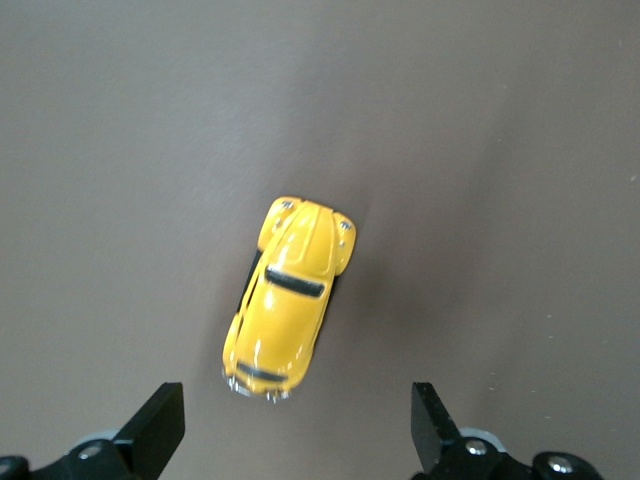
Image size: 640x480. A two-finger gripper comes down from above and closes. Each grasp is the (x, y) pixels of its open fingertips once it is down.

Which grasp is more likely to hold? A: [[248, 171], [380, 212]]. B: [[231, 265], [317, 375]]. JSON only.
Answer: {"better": "B", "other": "slips"}

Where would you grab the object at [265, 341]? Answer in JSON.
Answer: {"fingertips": [[224, 283], [337, 324]]}

